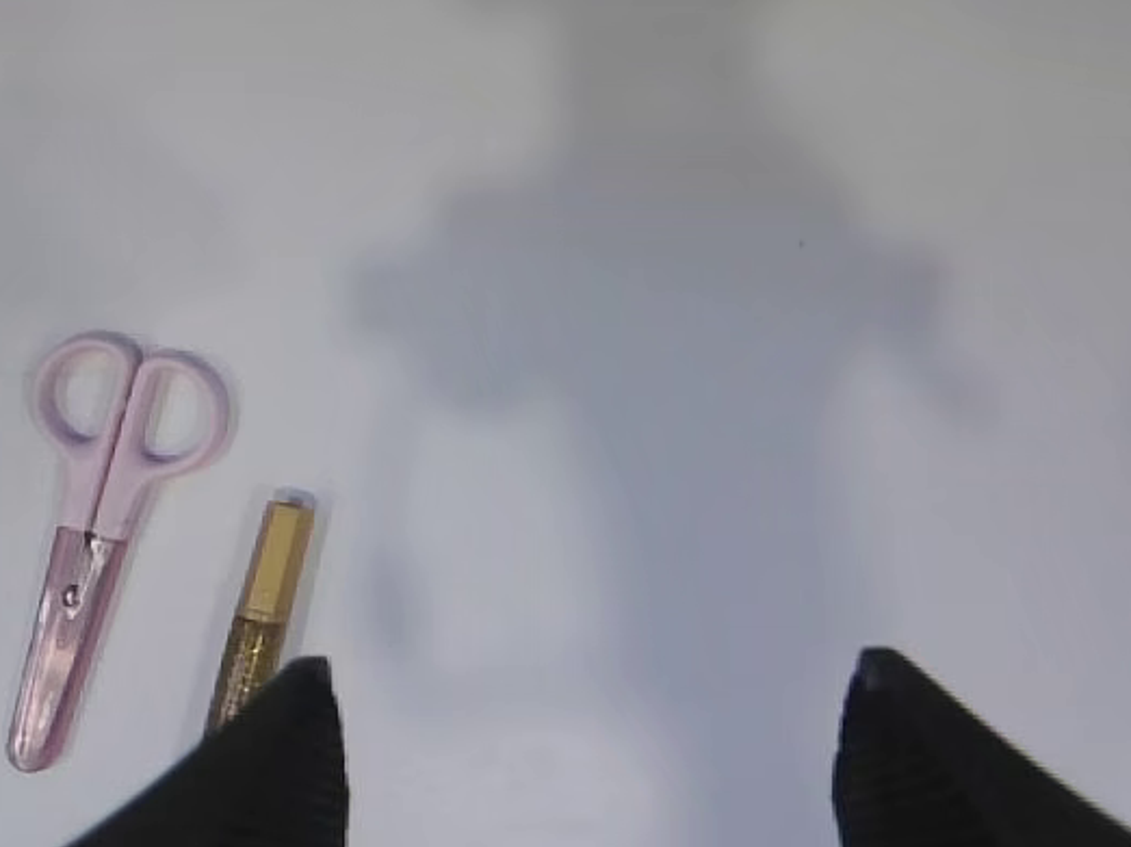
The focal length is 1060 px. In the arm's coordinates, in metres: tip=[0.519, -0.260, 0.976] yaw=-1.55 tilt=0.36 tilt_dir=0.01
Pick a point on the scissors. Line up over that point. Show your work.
Scissors: pixel (111, 468)
Spot straight below the gripper: (571, 503)
Offset right in the picture ≈ -0.128 m
Offset up in the picture ≈ 0.011 m
Picture right, in the arm's axes = (cos(yaw), sin(yaw)) = (cos(-1.55), sin(-1.55)) = (0.021, -1.000)
Picture up, in the arm's axes = (-sin(yaw), cos(yaw)) = (1.000, 0.021)
Move = offset right × picture right + offset up × picture up = -0.128 × (0.021, -1.000) + 0.011 × (1.000, 0.021) = (0.008, 0.128) m
Target = tip + move = (0.519, -0.260) + (0.008, 0.128) = (0.527, -0.132) m
Distance to move = √(0.008² + 0.128²) = 0.128 m
Lined up already (within 0.02 m)? 0.128 ≥ 0.02, so no
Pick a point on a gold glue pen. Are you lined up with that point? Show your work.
Gold glue pen: pixel (284, 531)
Spot straight below the gripper: (571, 503)
Offset right in the picture ≈ -0.079 m
Offset up in the picture ≈ -0.006 m
Picture right, in the arm's axes = (cos(yaw), sin(yaw)) = (cos(-1.55), sin(-1.55)) = (0.021, -1.000)
Picture up, in the arm's axes = (-sin(yaw), cos(yaw)) = (1.000, 0.021)
Move = offset right × picture right + offset up × picture up = -0.079 × (0.021, -1.000) + (-0.006) × (1.000, 0.021) = (-0.008, 0.079) m
Target = tip + move = (0.519, -0.260) + (-0.008, 0.079) = (0.511, -0.181) m
Distance to move = √((-0.008)² + 0.079²) = 0.079 m
Lined up (within 0.02 m)? 0.079 ≥ 0.02, so no
